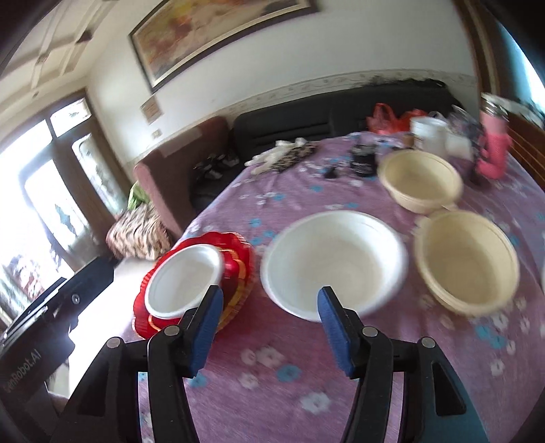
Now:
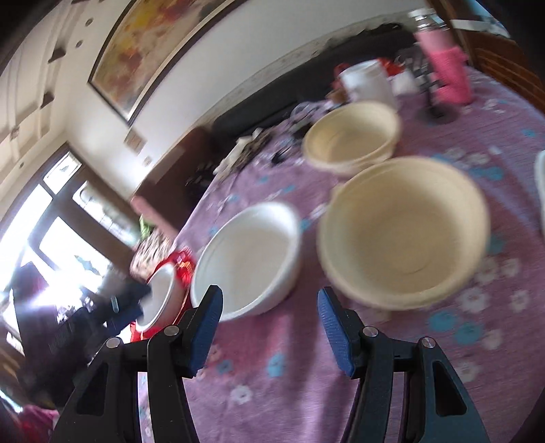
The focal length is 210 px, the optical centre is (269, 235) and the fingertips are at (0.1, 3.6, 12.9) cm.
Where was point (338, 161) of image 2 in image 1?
[409, 196]
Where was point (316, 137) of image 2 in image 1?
[389, 168]
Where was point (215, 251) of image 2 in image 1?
[289, 245]
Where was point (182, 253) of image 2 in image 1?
[225, 236]
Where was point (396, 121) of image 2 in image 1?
[459, 180]
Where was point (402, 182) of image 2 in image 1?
[462, 229]
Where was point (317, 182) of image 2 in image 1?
[382, 208]
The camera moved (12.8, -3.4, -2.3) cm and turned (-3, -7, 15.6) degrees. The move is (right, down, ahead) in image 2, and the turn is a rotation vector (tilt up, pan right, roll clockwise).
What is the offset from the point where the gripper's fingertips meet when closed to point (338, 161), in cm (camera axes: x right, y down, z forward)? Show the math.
Same point in image 1: (409, 196)
Lens distortion: too large to triangulate
Depth by eye ~ 29.4 cm
Right of the camera ~ 10.6 cm
Down from the camera ~ -11.3 cm
From the fingertips = (right, down, depth) - fingertips = (10.6, -11.3, 29.4) - (0.1, 3.6, 12.9) = (10.5, -14.9, 16.5) cm
Between the fingers? no
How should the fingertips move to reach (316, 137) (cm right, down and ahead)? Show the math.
Same point in image 1: (389, 168)
Lens distortion: too large to triangulate
Depth by eye ~ 29.6 cm
Right of the camera ~ 7.4 cm
Down from the camera ~ -15.2 cm
From the fingertips = (right, down, depth) - fingertips = (7.4, -15.2, 29.6) - (0.1, 3.6, 12.9) = (7.3, -18.8, 16.7) cm
Between the fingers? no
